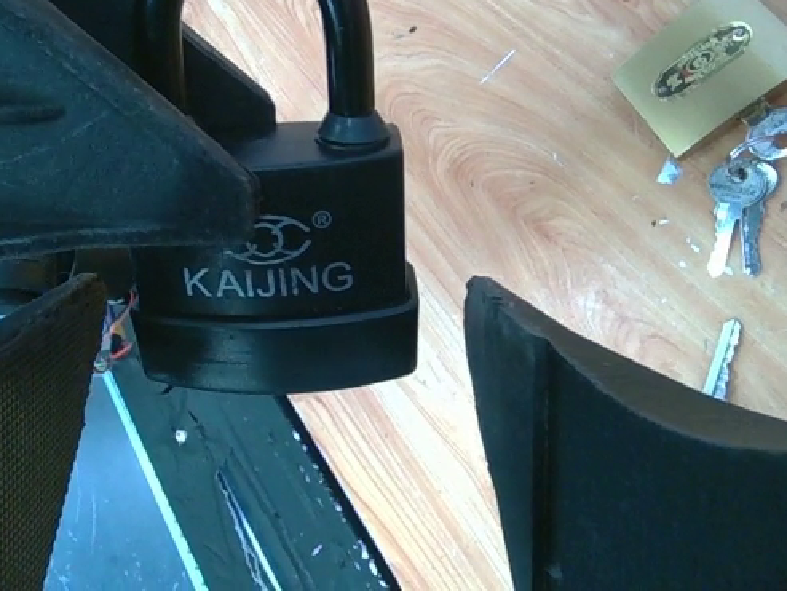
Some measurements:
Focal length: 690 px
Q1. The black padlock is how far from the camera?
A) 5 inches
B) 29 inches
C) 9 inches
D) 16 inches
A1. A)

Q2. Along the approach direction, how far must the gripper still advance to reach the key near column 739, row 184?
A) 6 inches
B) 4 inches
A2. B)

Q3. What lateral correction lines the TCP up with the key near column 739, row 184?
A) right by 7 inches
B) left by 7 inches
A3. A)

